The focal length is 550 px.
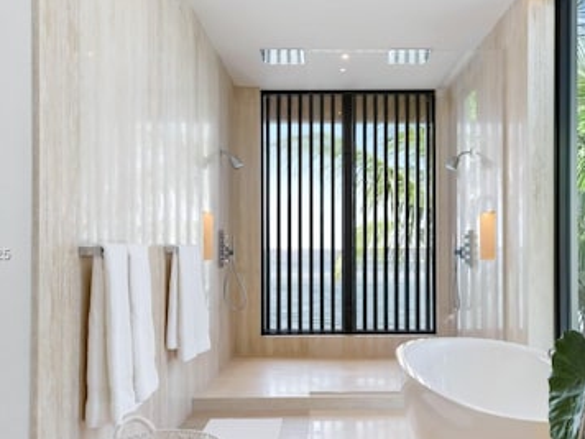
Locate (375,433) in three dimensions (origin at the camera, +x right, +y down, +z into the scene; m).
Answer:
(0.50, 1.29, 3.22)

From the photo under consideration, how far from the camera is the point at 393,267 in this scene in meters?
4.48

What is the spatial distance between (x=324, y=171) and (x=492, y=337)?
7.27 feet

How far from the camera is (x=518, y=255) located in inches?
131

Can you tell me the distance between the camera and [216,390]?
386 centimetres

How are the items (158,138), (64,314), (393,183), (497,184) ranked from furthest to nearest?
1. (393,183)
2. (497,184)
3. (158,138)
4. (64,314)

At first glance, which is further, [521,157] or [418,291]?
[418,291]

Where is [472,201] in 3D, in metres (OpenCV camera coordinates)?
(1.27, -0.12, 3.81)

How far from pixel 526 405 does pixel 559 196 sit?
1227mm

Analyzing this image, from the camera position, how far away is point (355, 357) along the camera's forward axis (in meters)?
4.80

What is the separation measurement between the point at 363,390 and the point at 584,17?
8.72 feet

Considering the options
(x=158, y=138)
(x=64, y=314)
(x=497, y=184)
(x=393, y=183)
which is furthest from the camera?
(x=393, y=183)

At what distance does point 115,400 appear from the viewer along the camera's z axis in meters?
2.04

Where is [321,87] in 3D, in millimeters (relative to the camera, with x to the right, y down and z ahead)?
(277, -1211, 5175)

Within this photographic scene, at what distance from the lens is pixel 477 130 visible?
3872 millimetres

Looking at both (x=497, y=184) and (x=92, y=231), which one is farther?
(x=497, y=184)

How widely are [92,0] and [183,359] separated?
1881 mm

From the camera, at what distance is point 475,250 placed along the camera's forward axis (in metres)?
3.81

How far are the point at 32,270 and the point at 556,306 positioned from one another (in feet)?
9.19

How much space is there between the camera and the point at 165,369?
305 centimetres

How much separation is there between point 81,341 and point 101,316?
12 cm

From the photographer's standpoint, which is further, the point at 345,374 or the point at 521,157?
the point at 345,374

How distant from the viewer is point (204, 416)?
3605mm
